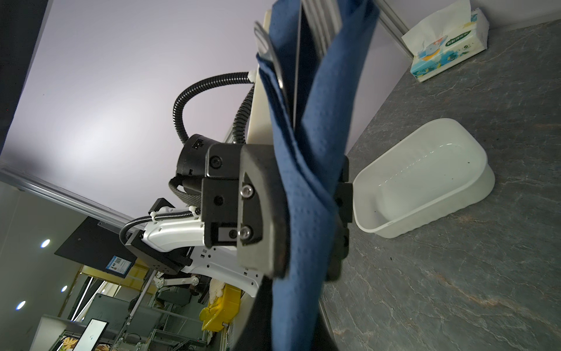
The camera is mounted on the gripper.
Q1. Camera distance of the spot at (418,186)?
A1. 42 cm

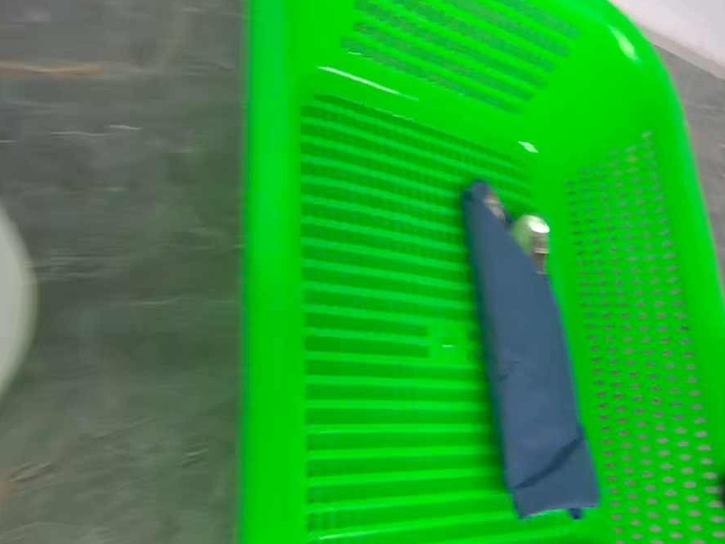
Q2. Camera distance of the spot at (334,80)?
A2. 35 cm

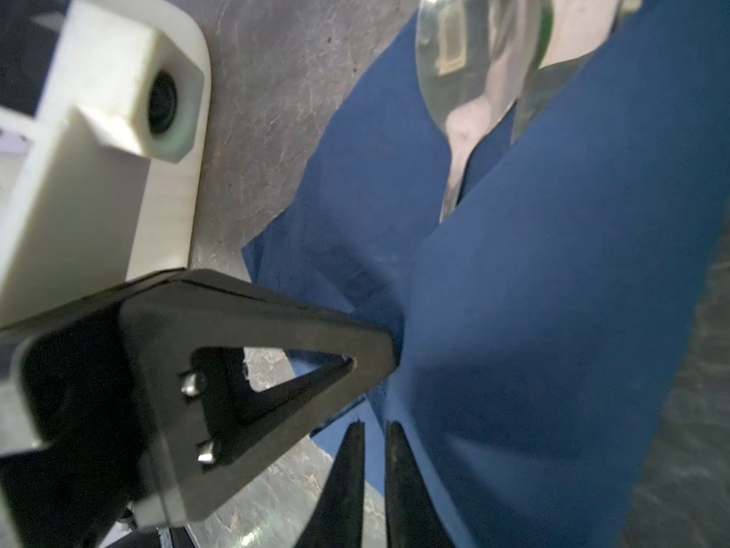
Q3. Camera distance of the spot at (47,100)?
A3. 7 cm

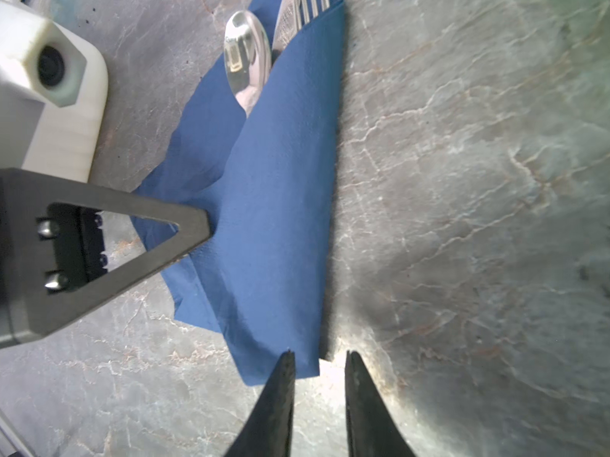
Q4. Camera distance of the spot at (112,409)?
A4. 24 cm

